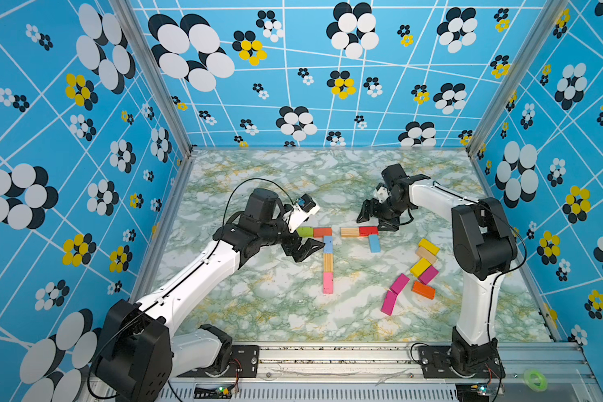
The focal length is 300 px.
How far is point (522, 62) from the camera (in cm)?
93.8
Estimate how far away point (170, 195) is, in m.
1.144
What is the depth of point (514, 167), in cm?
101.9
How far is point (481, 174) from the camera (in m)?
1.203
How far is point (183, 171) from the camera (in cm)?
120.7
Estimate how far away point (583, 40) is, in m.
0.763
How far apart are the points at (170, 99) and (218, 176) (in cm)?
32.4
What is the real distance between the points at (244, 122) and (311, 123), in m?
0.263
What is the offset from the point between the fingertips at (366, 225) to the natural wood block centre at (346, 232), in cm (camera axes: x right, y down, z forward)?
-6.6, 2.1, -0.2
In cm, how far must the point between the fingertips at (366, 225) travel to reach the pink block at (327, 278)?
21.6
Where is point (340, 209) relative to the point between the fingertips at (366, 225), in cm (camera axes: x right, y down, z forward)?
-8.0, -4.7, 6.0
